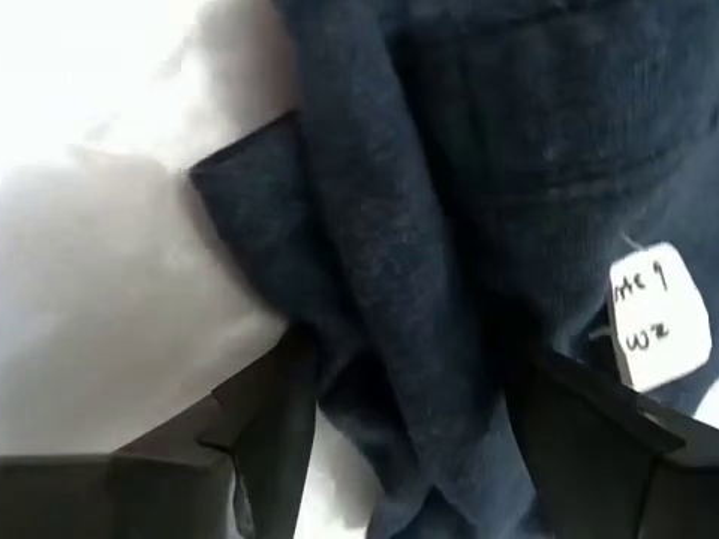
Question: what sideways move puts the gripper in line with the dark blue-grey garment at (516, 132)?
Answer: 1.9 cm to the right

